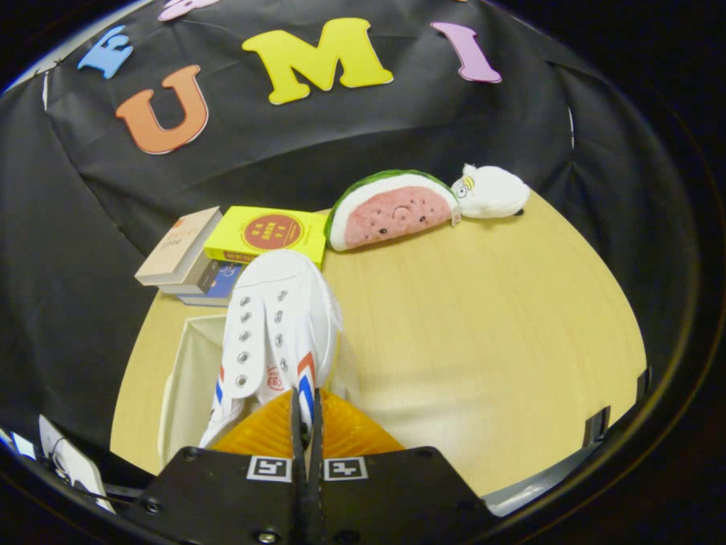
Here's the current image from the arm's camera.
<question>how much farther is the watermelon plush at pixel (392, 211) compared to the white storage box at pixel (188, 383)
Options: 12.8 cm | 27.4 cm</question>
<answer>27.4 cm</answer>
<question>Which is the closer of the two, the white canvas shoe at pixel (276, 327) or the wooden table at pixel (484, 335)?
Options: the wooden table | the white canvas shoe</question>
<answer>the white canvas shoe</answer>
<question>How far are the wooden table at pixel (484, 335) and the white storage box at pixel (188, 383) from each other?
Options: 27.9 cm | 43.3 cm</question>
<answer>43.3 cm</answer>
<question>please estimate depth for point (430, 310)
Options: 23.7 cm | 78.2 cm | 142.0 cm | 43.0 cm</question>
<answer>43.0 cm</answer>
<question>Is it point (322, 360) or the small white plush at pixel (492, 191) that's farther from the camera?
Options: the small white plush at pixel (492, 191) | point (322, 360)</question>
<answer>the small white plush at pixel (492, 191)</answer>
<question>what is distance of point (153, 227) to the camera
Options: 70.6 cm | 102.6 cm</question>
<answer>70.6 cm</answer>
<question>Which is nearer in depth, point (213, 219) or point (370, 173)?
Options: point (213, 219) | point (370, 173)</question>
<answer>point (213, 219)</answer>
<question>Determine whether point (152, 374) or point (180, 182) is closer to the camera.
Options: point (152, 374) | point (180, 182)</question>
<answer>point (152, 374)</answer>
